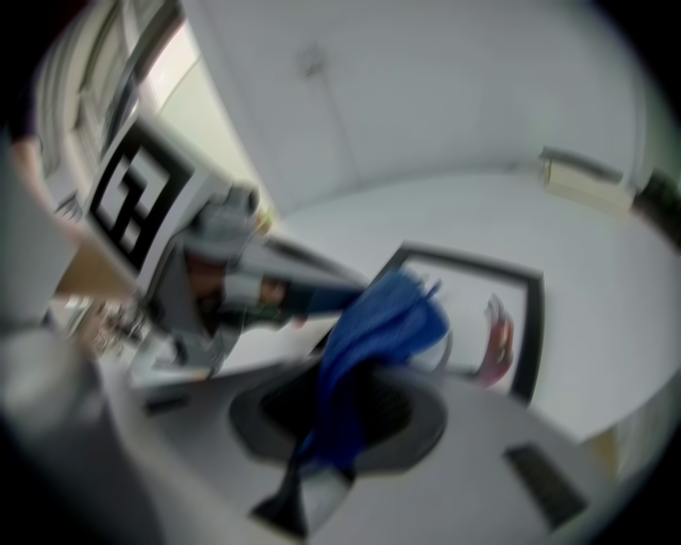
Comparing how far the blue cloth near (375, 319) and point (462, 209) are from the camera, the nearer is the blue cloth near (375, 319).
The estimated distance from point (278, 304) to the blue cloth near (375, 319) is 6.0 cm.
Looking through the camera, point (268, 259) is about 9.0 cm away.
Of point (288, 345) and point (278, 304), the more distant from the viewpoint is point (288, 345).
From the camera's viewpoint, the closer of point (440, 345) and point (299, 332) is point (440, 345).
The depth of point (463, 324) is 10.1 cm.
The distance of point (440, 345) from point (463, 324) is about 2.5 cm.
